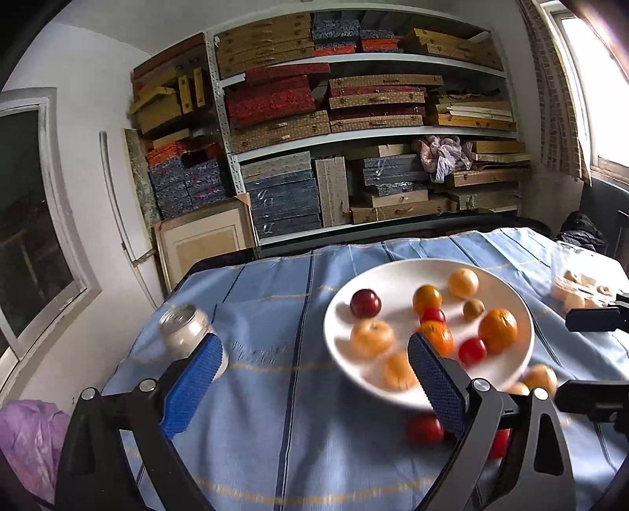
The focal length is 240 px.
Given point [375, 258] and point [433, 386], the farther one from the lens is point [375, 258].
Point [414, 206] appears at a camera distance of 130.7 centimetres.
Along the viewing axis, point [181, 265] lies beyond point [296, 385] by 108.0 centimetres.
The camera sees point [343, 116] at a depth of 111.9 centimetres.
